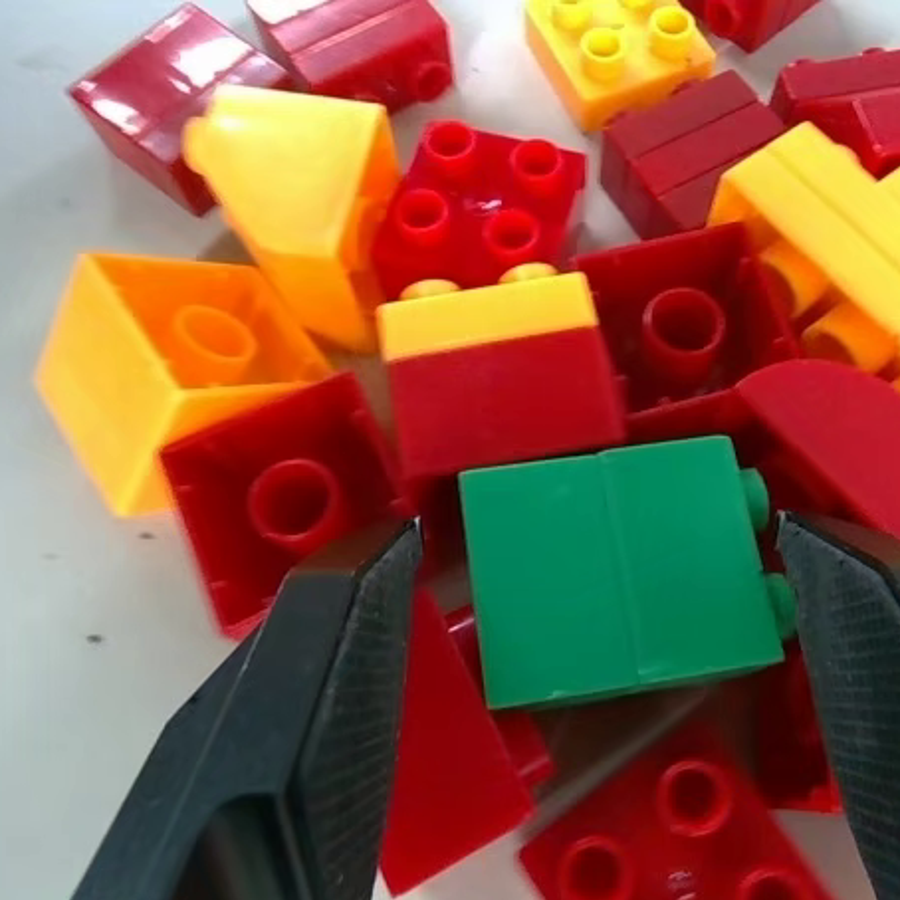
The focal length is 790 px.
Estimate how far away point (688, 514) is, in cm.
9.8
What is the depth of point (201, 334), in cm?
11.7
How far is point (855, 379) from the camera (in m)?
0.102
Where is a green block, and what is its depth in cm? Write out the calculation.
Pixel: (627, 571)
Opposite edges: (470, 594), (760, 551)
Size in pixels = √((760 − 470)² + (594 − 551)²) = 293 px
Actual size ≈ 3.6 cm
Distance from the camera = focal length × actual size / size in pixels = 790 × 3.6 / 293 = 9.7 cm
